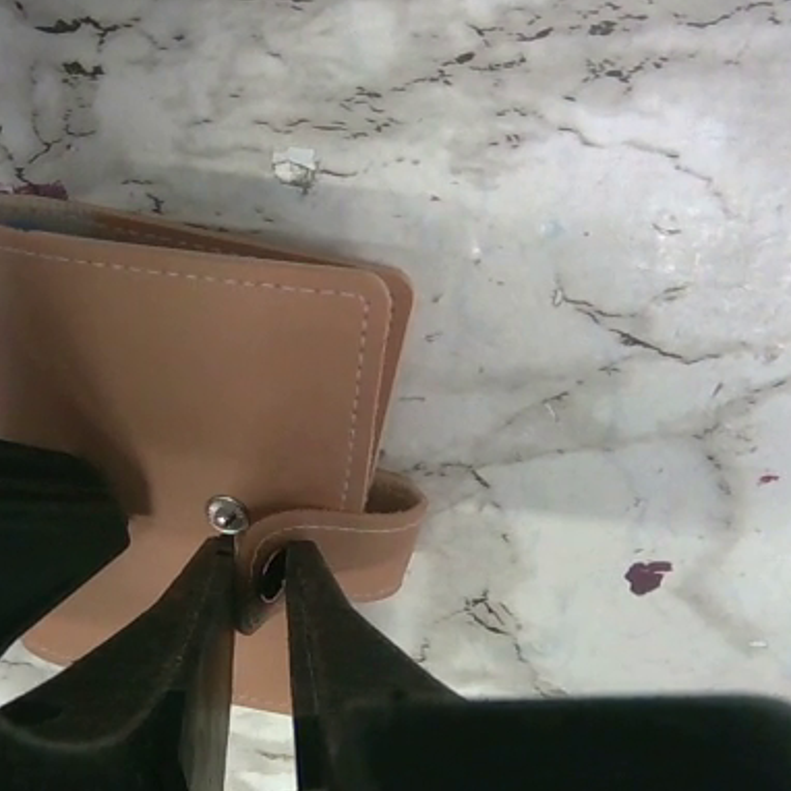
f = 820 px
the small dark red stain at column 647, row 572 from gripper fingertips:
7.8cm
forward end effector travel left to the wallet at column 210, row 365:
1.7cm
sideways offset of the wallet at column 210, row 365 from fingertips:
0.8cm to the left
